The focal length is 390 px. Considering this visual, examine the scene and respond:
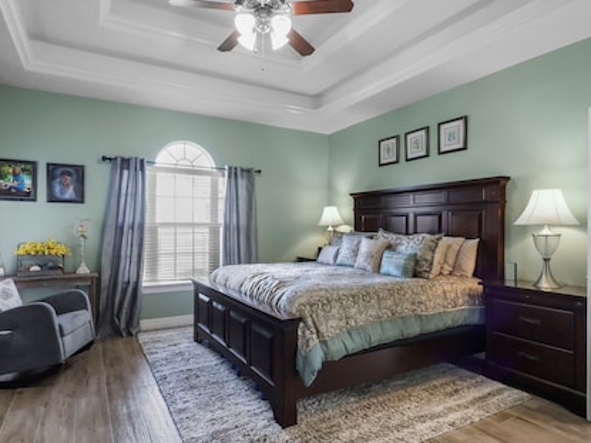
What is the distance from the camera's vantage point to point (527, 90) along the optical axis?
356cm

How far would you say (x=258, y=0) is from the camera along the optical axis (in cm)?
257

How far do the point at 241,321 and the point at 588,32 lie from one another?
11.6 ft

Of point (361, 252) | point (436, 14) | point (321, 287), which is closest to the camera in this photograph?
point (321, 287)

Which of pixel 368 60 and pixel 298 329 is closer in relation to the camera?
pixel 298 329

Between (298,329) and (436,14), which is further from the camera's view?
(436,14)

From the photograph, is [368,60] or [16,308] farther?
[368,60]

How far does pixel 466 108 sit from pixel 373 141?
4.69 feet

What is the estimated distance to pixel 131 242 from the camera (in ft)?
15.0

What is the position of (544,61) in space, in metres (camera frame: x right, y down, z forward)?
(2.19, -1.39, 3.45)

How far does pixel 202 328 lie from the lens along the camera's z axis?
154 inches

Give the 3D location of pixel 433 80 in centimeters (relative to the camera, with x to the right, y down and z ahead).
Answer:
(142, -144, 403)

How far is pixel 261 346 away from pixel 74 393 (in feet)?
4.95

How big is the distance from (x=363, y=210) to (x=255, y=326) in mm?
2942

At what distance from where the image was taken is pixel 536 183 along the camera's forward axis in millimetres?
3475

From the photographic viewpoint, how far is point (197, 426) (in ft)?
7.86

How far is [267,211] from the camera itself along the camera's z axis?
18.4ft

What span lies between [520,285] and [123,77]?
427 centimetres

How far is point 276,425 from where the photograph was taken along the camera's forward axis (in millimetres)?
2402

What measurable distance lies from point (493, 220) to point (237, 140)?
133 inches

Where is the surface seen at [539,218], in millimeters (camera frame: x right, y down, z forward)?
(1914, -16, 3047)

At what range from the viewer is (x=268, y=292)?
2894mm

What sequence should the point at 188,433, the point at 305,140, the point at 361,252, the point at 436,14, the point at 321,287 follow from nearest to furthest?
the point at 188,433
the point at 321,287
the point at 436,14
the point at 361,252
the point at 305,140
